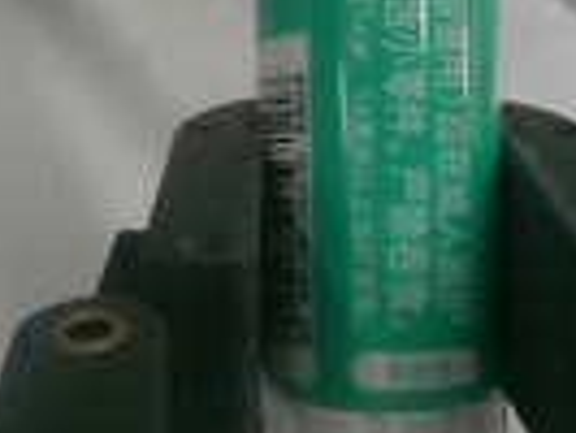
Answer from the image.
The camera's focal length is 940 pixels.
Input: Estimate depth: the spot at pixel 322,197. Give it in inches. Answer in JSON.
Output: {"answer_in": 3.6}
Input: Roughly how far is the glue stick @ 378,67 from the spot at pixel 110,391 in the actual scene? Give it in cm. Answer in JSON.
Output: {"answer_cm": 4.1}
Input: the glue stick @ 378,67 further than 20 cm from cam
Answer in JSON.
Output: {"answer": false}
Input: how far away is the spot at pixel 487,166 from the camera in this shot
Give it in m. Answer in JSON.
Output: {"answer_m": 0.093}
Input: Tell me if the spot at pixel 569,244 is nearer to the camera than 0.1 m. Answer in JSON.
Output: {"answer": true}
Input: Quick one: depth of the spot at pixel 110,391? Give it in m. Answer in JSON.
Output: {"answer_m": 0.064}
